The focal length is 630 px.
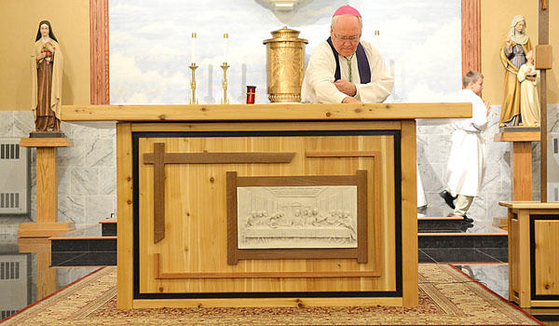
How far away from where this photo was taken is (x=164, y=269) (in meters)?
3.60

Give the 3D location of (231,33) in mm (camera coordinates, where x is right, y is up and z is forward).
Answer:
(-707, 1915, 9219)

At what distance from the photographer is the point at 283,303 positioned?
142 inches

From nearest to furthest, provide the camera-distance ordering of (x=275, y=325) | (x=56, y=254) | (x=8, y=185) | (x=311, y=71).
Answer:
(x=275, y=325) < (x=311, y=71) < (x=56, y=254) < (x=8, y=185)

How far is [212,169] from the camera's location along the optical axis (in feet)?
11.8

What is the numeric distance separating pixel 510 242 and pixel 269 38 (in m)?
5.69

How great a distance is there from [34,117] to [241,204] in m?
6.00

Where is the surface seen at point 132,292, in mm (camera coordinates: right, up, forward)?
(-846, -750, 3609)

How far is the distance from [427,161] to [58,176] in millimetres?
5311

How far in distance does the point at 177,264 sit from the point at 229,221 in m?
0.39

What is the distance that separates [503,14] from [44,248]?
6954 millimetres

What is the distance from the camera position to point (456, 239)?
6.67m

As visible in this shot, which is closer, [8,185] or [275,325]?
[275,325]

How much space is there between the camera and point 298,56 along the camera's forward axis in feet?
27.8

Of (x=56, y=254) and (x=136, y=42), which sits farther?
(x=136, y=42)

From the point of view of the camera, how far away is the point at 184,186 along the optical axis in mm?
3605

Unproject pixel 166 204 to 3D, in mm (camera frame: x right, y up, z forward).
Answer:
(-652, -239, 3602)

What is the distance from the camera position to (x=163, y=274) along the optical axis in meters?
3.59

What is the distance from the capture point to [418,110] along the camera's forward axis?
3.51 metres

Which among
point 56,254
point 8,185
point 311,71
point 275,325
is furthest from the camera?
point 8,185

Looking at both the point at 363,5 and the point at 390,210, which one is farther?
the point at 363,5

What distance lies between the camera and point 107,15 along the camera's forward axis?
29.9 feet

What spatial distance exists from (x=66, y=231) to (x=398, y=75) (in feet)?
16.9
